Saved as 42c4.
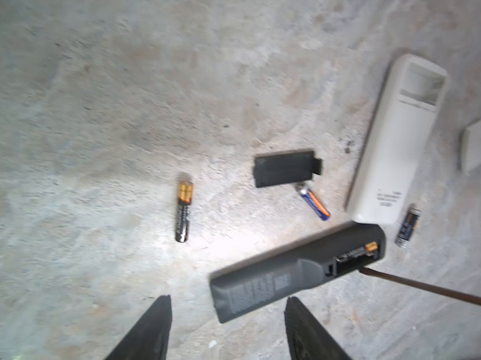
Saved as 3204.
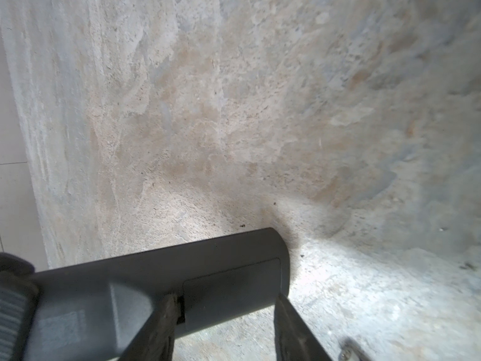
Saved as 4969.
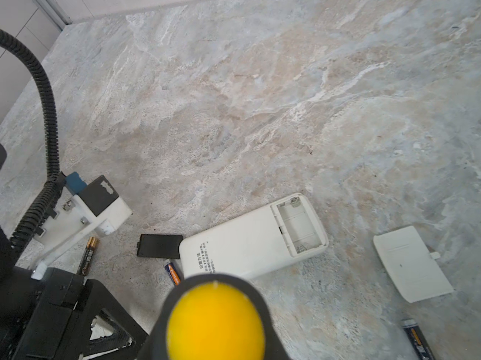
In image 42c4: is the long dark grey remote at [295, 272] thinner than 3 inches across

yes

